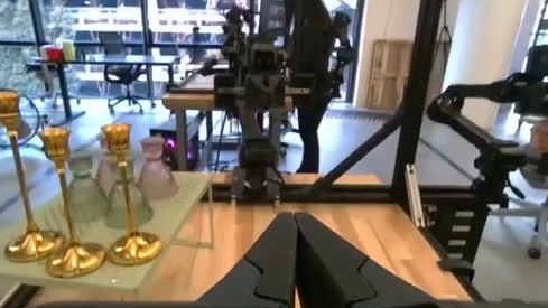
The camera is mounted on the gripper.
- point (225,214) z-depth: 86 cm
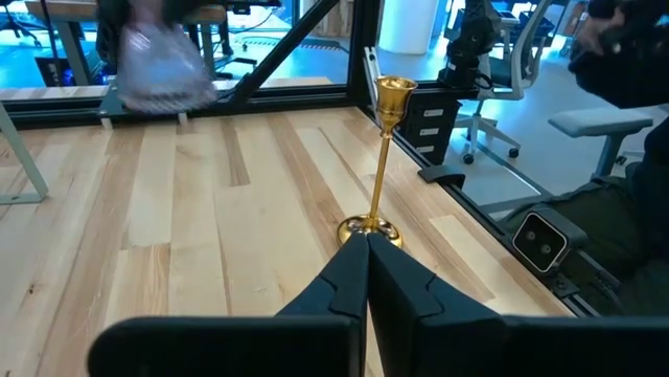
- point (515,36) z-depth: 209 cm
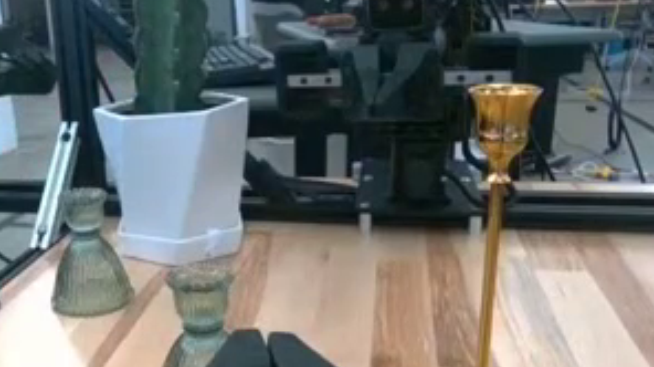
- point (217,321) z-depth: 39 cm
